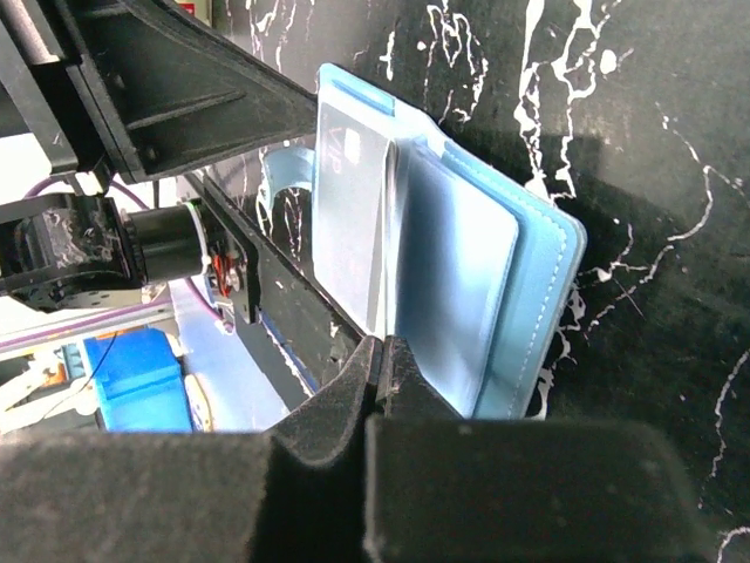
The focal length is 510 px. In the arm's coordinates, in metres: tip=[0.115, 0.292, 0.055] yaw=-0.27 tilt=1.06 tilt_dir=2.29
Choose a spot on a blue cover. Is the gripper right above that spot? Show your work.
Blue cover: pixel (549, 252)
Spot straight below the gripper: (464, 320)
Error right in the picture ≈ 0.030 m
Error up in the picture ≈ 0.031 m
Picture right, in the arm's axes = (cos(yaw), sin(yaw)) = (cos(-0.27), sin(-0.27)) = (0.964, -0.267)
Picture up, in the arm's axes = (-sin(yaw), cos(yaw)) = (0.267, 0.964)
Move = error right × picture right + error up × picture up = 0.030 × (0.964, -0.267) + 0.031 × (0.267, 0.964) = (0.037, 0.022) m
Goal = tip + move = (0.115, 0.292) + (0.037, 0.022) = (0.152, 0.314) m
Length of the move = √(0.037² + 0.022²) = 0.043 m
Lined up (within 0.02 m)? 0.043 ≥ 0.02, so no
